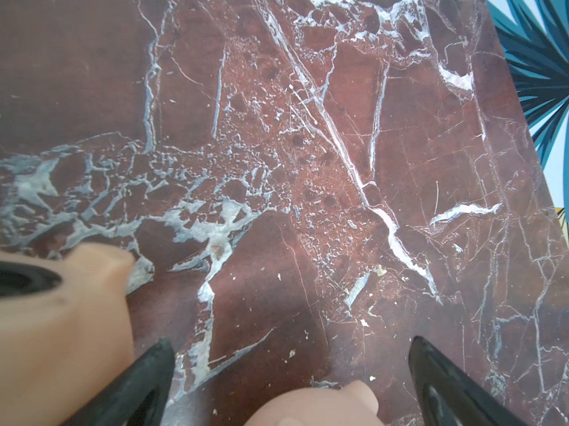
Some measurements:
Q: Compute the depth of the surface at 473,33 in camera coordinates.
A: 31.1 centimetres
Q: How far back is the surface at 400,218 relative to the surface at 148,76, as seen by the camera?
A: 6.5 centimetres
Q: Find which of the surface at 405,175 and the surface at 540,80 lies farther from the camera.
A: the surface at 540,80
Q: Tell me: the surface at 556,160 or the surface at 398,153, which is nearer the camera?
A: the surface at 398,153
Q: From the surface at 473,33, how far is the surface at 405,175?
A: 24.4 centimetres
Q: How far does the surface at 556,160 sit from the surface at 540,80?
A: 11.9 centimetres
